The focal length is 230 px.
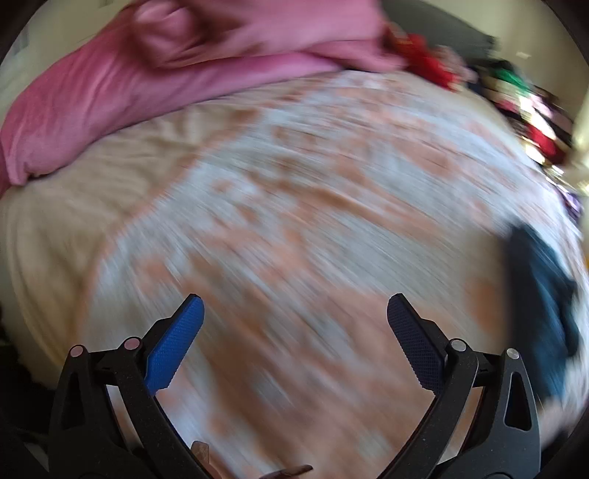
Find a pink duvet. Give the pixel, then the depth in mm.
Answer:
[177,73], 227 mm

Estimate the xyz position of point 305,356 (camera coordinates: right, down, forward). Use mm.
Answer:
(7, 67, 113)

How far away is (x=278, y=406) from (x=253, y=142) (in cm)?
22.3

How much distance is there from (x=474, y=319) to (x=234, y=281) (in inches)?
7.35

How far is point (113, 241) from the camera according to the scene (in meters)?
0.135

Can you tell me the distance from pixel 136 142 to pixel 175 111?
8.0 centimetres

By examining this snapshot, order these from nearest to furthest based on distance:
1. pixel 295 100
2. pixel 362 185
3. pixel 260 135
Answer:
pixel 362 185
pixel 260 135
pixel 295 100

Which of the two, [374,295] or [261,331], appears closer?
[261,331]

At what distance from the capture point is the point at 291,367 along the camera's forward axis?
0.109 metres

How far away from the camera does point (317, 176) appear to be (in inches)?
7.71

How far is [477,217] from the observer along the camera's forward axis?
192mm

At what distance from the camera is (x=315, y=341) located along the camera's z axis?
0.118 metres

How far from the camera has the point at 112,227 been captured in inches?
5.68

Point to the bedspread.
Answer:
[276, 220]

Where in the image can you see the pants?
(545,294)

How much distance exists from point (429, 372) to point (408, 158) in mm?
227

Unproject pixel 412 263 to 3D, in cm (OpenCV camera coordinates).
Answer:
(9.2, 2.1, 15.8)

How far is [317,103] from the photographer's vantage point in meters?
0.270

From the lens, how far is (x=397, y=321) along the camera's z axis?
0.095m

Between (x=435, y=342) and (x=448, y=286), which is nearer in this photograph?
(x=435, y=342)
